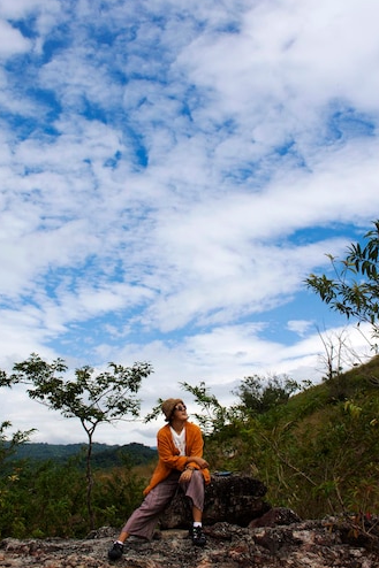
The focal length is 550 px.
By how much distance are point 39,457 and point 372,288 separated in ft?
26.7

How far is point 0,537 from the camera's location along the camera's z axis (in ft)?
27.0

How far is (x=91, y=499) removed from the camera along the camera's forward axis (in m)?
9.69

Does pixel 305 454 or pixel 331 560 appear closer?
pixel 331 560

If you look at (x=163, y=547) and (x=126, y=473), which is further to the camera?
(x=126, y=473)

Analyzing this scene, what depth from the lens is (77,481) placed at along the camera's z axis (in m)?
9.88

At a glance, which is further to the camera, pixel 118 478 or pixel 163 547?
pixel 118 478

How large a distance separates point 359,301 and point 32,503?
6193mm

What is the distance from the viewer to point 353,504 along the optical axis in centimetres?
544

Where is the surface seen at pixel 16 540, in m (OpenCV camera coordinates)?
(-2.14, 3.19, 6.65)

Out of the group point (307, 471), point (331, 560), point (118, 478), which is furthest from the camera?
point (118, 478)

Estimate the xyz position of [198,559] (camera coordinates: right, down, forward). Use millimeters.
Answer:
(95, 2866, 5615)

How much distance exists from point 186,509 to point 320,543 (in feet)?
6.49

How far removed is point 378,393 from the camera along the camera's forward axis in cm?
747

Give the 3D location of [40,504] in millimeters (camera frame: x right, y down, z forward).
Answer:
(-2447, 3641, 8879)

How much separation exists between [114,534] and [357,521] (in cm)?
323

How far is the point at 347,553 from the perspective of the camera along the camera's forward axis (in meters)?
5.35

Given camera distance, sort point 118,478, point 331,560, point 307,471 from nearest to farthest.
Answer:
point 331,560 < point 307,471 < point 118,478

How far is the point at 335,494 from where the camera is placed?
7.41 m

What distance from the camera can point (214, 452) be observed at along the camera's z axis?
28.6ft

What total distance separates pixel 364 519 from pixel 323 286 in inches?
98.6

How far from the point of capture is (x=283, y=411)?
25.9 feet

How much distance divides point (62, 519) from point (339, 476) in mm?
4621
